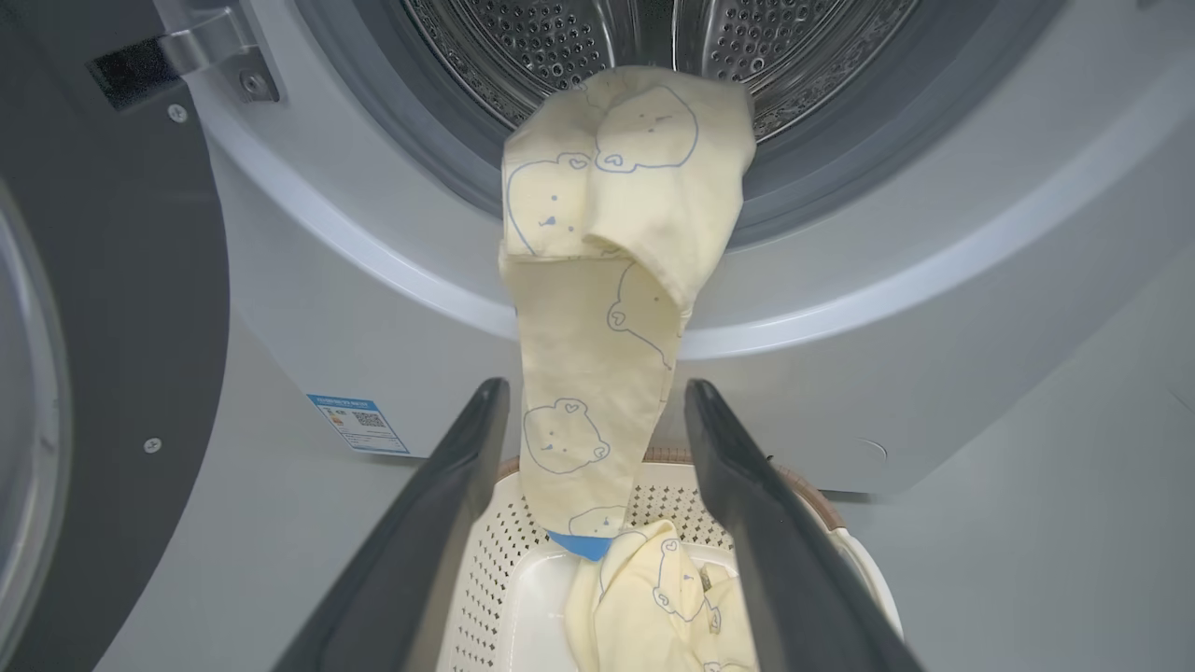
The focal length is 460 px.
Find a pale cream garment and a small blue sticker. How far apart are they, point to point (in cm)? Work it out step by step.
Pale cream garment: pixel (628, 157), depth ≈ 23.9 cm
Small blue sticker: pixel (355, 416), depth ≈ 41.0 cm
Offset in the image plane ≈ 29.2 cm
Depth offset = 41.0 - 23.9 = 17.1 cm
Straight-line distance = sqrt(offset in the image plane^2 + depth offset^2) = sqrt(29.2^2 + 17.1^2) = 33.8 cm
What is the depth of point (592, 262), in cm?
24.7
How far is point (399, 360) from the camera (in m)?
0.339
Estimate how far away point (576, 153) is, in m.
0.243
